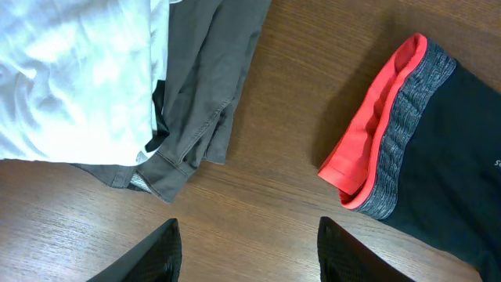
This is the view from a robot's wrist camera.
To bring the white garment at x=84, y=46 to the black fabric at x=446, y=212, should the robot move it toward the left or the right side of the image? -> right
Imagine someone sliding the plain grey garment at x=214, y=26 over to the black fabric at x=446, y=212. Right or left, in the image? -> right
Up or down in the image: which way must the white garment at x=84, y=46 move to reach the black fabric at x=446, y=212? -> down
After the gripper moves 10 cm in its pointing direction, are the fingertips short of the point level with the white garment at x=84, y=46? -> yes
